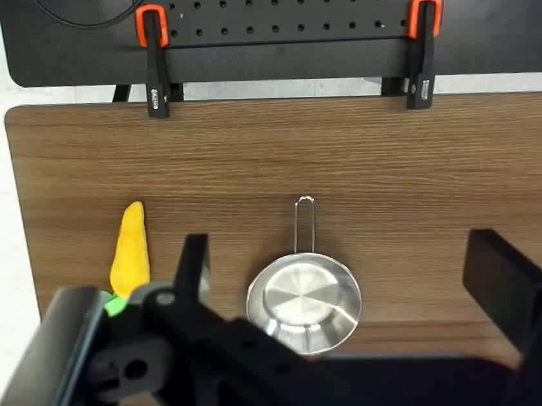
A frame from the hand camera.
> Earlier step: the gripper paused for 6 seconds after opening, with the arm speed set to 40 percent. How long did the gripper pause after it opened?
6 seconds
> Guess how far the pan at (x=304, y=300) is from the lens.
58.7 centimeters
> How far is the carrot toy at (x=130, y=256) from me, looking through this camera?
51.6 centimeters
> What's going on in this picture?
A black gripper hovers over a wood-grain table holding a small silver pan and a yellow toy with a green end, with a dark surface and two orange-and-black clamps along the far side.
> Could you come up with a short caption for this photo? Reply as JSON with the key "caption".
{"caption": "A small metal pan and a yellow toy on a wooden tabletop, seen from a robot's gripper"}
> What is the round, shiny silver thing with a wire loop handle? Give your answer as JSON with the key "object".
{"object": "a small metal pan"}
